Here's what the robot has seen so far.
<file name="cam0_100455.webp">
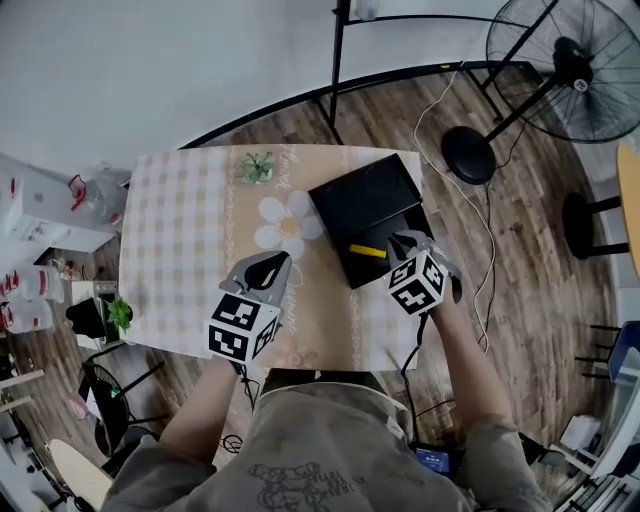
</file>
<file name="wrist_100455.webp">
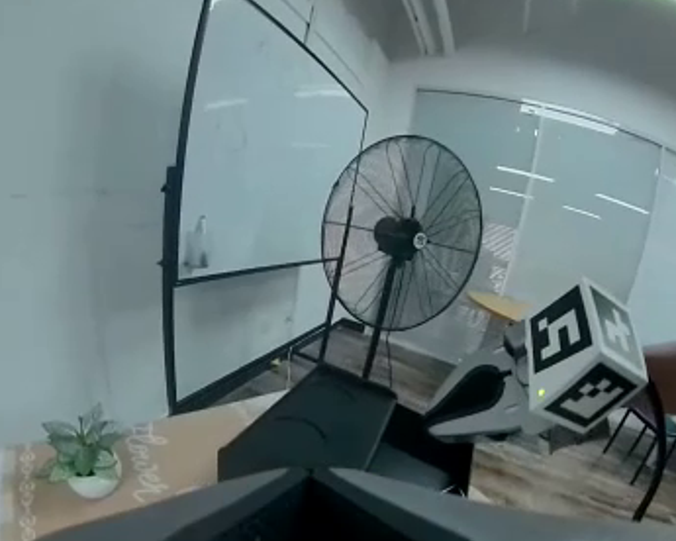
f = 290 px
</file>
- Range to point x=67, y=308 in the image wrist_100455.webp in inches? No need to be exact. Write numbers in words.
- twenty-six inches
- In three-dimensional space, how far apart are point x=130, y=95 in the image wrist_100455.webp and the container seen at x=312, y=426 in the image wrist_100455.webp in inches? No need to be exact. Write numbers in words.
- forty inches
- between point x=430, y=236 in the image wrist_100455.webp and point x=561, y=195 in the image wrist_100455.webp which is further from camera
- point x=561, y=195 in the image wrist_100455.webp
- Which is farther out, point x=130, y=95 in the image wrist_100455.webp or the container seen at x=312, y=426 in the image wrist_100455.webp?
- point x=130, y=95 in the image wrist_100455.webp
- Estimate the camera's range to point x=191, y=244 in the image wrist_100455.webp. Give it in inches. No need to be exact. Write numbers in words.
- twenty-nine inches
